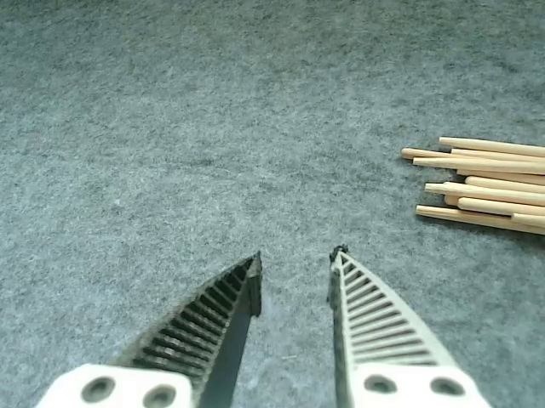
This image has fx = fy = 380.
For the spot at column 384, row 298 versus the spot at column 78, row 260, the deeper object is the spot at column 78, row 260.
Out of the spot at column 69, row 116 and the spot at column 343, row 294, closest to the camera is the spot at column 343, row 294.
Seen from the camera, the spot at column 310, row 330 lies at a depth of 17.0 centimeters.
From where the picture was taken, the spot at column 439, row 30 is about 24.9 centimeters away.
